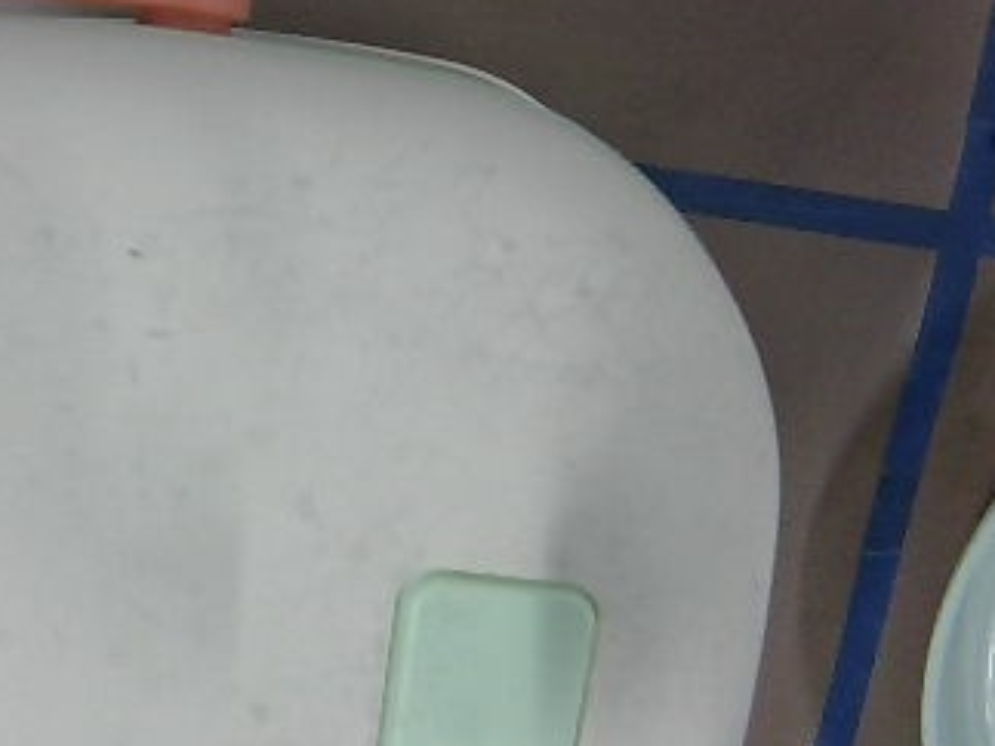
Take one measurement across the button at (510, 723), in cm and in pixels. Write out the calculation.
Actual span ≈ 2.6 cm
Edges: (384, 706), (579, 733)
Span in pixels = √((579 − 384)² + (733 − 706)²) = 197 px
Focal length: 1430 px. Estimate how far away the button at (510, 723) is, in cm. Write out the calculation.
Depth = focal length × actual span / span in pixels = 1430 × 2.6 / 197 = 18.9 cm
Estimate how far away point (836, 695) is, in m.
0.382
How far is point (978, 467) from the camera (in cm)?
36.4
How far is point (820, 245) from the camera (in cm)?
35.5
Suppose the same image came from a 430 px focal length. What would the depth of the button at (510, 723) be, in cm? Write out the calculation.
Depth = focal length × actual span / span in pixels = 430 × 2.6 / 197 = 5.7 cm
